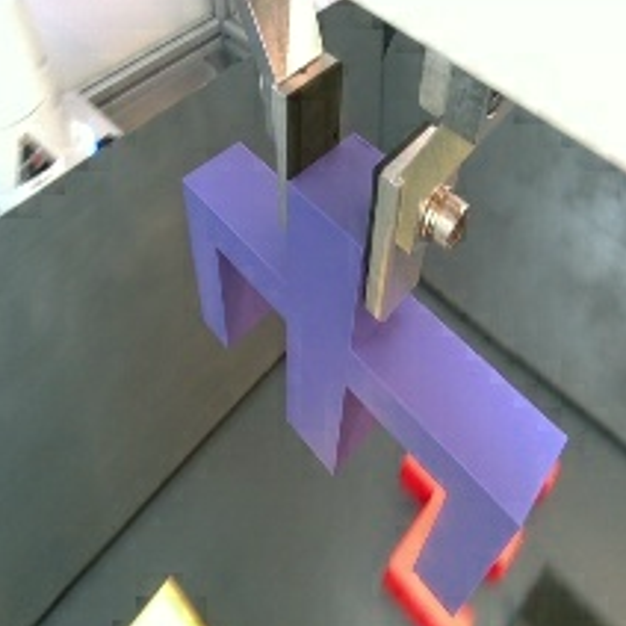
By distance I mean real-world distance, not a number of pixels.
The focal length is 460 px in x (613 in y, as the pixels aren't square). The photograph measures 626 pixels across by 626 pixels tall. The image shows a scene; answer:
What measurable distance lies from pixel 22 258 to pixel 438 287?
40.0 cm

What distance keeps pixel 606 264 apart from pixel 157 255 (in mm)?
421

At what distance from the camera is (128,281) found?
396 millimetres

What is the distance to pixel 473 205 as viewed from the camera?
0.505 m

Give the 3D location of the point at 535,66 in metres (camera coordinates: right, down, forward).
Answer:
(0.033, -0.027, 0.068)

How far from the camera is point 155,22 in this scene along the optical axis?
0.851 metres

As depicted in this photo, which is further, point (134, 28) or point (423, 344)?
point (134, 28)

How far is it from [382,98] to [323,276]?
45.7 centimetres

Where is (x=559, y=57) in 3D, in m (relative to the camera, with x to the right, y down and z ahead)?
(0.035, -0.027, 0.066)

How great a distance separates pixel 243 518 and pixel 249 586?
4.5 centimetres

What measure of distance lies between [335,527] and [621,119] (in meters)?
0.371

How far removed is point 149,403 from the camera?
1.319 feet

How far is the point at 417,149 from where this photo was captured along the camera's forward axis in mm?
118

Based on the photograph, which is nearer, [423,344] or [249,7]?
[249,7]

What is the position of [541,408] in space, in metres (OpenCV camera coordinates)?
(0.229, 0.072, 0.456)

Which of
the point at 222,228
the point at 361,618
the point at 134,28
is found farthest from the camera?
the point at 134,28

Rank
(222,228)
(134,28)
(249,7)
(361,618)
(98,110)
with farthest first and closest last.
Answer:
(134,28) > (98,110) > (361,618) > (222,228) > (249,7)

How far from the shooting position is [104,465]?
1.250ft

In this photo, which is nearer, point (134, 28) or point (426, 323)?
point (426, 323)

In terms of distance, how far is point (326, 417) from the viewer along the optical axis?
7.61 inches

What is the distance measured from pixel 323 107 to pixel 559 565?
0.374 m

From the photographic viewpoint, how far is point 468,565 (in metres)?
0.159

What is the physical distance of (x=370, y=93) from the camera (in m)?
0.553
